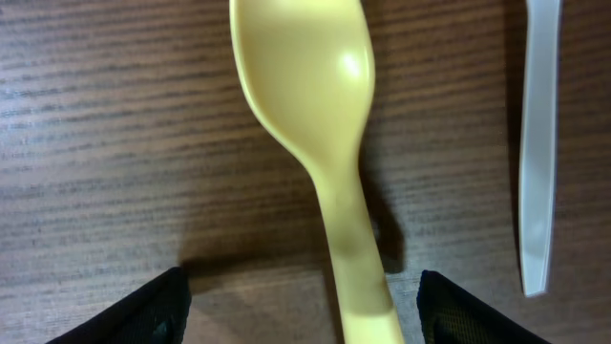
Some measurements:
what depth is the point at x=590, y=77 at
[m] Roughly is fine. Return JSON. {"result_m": 0.09}
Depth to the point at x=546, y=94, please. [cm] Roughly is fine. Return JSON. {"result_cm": 9}
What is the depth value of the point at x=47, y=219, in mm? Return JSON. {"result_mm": 87}
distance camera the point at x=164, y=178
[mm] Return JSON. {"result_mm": 88}
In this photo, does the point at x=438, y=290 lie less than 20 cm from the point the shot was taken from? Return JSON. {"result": true}
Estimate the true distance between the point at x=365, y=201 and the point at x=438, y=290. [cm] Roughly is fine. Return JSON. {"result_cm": 3}
